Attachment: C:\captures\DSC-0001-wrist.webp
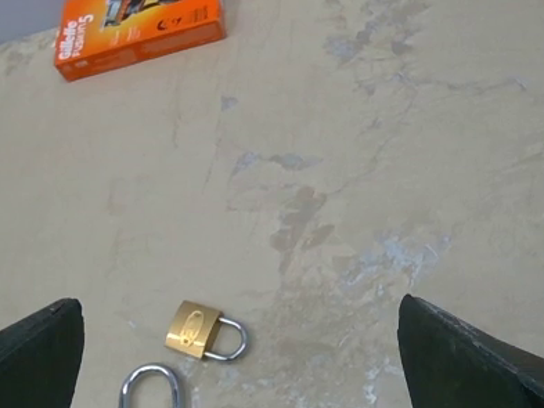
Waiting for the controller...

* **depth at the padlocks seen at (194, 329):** 0.375 m.
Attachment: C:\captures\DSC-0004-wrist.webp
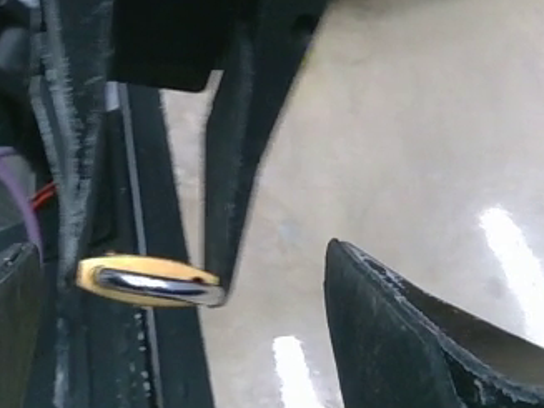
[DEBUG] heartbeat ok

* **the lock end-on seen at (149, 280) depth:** 0.171 m.
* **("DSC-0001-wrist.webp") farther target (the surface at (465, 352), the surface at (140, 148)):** The surface at (140, 148).
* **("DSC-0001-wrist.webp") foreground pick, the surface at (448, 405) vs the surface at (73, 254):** The surface at (448, 405).
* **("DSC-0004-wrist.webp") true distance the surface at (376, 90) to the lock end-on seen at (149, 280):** 0.335 m.
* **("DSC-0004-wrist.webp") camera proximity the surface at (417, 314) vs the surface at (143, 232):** The surface at (417, 314).
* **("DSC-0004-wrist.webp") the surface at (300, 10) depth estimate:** 0.170 m.
